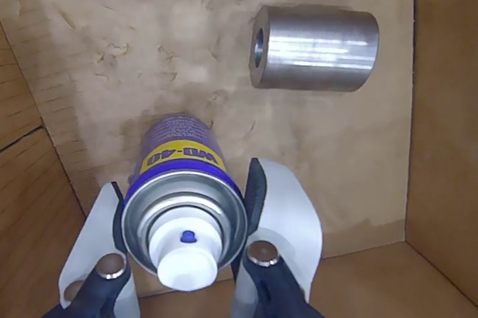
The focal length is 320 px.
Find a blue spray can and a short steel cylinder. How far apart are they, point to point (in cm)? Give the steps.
Blue spray can: pixel (181, 182), depth ~ 10.0 cm
Short steel cylinder: pixel (315, 47), depth ~ 15.1 cm
Difference in the image plane ~ 8.8 cm
Depth difference = 15.1 - 10.0 = 5.1 cm
Straight-line distance = sqrt(difference in the image plane**2 + depth difference**2) = sqrt(8.8**2 + 5.1**2) = 10.2 cm
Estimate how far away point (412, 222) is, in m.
0.23
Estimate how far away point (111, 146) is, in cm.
20.8
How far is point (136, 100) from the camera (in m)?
0.20
